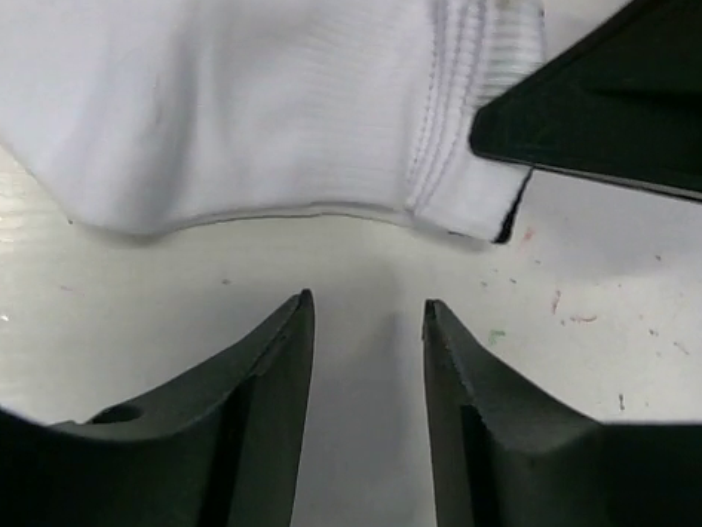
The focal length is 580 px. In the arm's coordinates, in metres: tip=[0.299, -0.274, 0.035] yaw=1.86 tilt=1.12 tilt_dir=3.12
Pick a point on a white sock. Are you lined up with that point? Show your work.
White sock: at (177, 67)
Spot straight below the gripper: (327, 311)
Error right in the picture ≈ -0.049 m
Error up in the picture ≈ 0.059 m
Picture right, in the arm's axes = (cos(yaw), sin(yaw)) = (cos(1.86), sin(1.86)) = (-0.285, 0.958)
Picture up, in the arm's axes = (-sin(yaw), cos(yaw)) = (-0.958, -0.285)
Move = error right × picture right + error up × picture up = -0.049 × (-0.285, 0.958) + 0.059 × (-0.958, -0.285) = (-0.043, -0.064) m
Target = tip + move = (0.299, -0.274) + (-0.043, -0.064) = (0.256, -0.338) m
Length of the move = √((-0.043)² + (-0.064)²) = 0.077 m
Lined up (within 0.02 m)? 0.077 ≥ 0.02, so no
